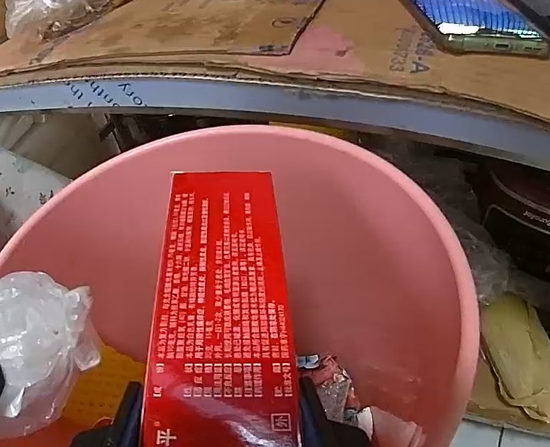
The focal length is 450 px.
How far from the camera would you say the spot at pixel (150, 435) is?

9.5 cm

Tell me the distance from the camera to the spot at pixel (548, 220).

45.8 cm

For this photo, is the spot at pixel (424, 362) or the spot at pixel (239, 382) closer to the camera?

The spot at pixel (239, 382)

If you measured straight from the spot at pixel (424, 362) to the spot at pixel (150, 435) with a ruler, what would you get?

12.8 cm

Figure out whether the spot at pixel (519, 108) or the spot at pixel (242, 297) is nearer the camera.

The spot at pixel (242, 297)

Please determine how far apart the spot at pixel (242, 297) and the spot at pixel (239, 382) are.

2.8 cm

